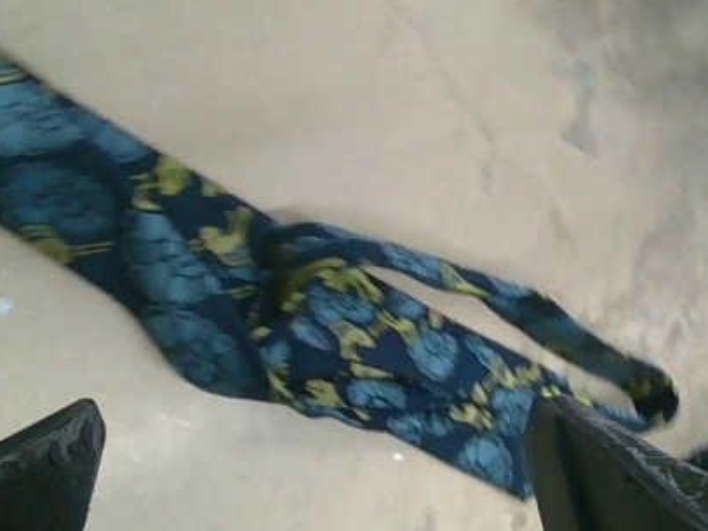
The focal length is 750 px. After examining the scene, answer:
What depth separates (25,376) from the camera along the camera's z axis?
0.979ft

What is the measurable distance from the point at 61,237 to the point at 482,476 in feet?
0.872

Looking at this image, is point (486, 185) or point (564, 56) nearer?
point (486, 185)

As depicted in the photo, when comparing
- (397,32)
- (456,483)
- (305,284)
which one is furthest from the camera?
(456,483)

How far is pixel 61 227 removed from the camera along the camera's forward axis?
0.288 m

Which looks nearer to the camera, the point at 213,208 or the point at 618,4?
the point at 213,208

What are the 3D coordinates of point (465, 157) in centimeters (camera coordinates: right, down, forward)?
(6.2, -6.0, 41.7)

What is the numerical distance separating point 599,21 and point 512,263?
16.8 cm

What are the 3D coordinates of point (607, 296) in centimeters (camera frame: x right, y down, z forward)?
(16.7, 2.1, 48.8)

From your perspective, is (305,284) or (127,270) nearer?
(127,270)

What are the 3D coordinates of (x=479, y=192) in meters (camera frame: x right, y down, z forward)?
(0.071, -0.041, 0.423)

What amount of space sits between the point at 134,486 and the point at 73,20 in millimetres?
196

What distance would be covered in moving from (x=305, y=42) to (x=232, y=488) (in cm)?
21.3

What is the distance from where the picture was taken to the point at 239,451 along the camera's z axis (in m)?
0.350

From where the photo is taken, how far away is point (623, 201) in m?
0.490

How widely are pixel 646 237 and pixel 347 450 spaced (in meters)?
0.263

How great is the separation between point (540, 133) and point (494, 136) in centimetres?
3.6

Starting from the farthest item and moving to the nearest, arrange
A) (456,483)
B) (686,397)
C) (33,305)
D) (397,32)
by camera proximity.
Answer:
(686,397)
(456,483)
(397,32)
(33,305)

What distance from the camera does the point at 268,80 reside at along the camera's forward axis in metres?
0.351

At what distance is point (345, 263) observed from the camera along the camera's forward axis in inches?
14.26

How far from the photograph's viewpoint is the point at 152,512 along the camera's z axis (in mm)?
328

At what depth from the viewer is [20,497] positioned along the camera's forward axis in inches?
4.43

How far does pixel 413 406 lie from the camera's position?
15.02 inches
